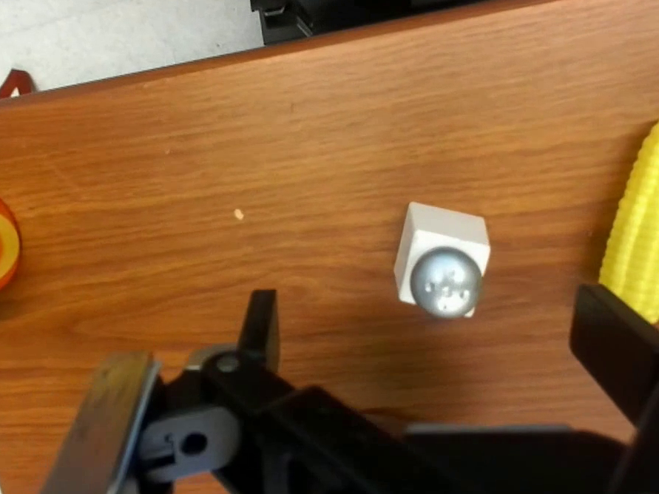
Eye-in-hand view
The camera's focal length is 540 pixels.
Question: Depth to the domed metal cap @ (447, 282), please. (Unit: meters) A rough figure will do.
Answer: 0.19 meters

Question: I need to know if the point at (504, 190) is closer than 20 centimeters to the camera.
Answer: no

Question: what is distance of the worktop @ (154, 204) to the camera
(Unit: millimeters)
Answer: 294 millimeters

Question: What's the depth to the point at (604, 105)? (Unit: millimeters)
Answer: 250 millimeters

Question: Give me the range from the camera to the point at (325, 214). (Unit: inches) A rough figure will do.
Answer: 11 inches

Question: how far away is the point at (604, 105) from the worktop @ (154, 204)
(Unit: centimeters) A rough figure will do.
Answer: 23 centimeters

